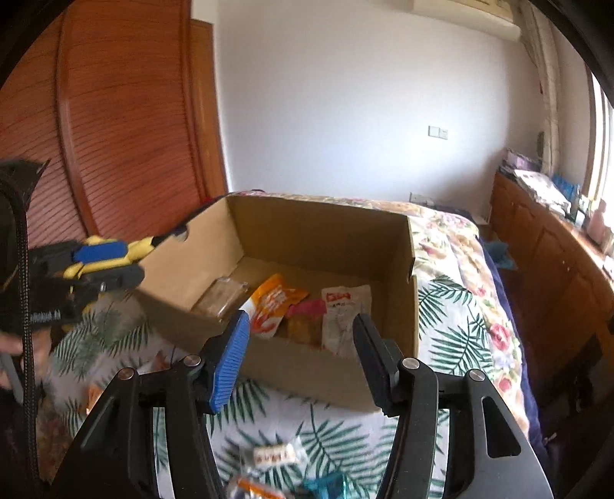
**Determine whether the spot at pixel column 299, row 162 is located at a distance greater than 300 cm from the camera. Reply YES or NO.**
NO

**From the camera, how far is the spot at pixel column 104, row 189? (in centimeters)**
66.4 cm

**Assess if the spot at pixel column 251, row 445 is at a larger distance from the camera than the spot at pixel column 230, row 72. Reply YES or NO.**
NO

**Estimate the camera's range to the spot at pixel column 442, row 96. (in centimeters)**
127.2 cm

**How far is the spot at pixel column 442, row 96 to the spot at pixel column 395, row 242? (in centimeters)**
179.5 cm

